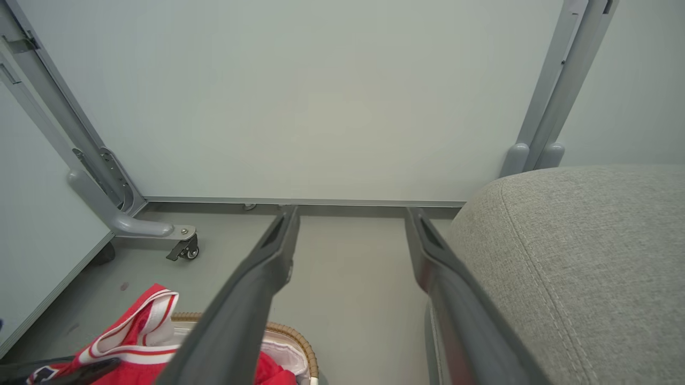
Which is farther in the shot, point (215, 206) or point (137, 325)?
point (215, 206)

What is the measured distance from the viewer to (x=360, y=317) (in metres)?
0.50

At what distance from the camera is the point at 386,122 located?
0.52 metres

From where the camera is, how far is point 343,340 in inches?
18.66

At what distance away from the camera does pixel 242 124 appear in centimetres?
55.8

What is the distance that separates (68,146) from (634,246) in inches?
34.22

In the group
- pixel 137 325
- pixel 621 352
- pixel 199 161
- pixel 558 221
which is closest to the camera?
pixel 621 352

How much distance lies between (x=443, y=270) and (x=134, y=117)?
0.72 metres

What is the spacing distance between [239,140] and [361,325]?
1.517 feet

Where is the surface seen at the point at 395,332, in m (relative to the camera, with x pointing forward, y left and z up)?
(0.477, -0.098, -0.258)

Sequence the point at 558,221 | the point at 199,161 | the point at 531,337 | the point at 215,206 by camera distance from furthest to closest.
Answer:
the point at 215,206 > the point at 199,161 > the point at 558,221 > the point at 531,337

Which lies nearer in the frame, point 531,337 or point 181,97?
point 531,337

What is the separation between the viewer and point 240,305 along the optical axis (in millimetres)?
68

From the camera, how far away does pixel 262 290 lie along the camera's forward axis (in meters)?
0.08

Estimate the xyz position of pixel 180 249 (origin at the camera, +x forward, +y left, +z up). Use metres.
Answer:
(0.606, 0.380, -0.136)

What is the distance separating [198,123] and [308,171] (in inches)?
10.23

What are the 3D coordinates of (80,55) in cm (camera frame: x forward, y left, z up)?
(49.1, 52.3, 27.2)

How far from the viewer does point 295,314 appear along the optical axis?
20.42 inches

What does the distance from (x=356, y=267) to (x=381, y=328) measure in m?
0.14

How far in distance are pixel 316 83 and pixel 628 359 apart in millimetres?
507

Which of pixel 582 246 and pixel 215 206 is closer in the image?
pixel 582 246

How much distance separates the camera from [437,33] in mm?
420

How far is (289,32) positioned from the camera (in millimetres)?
440
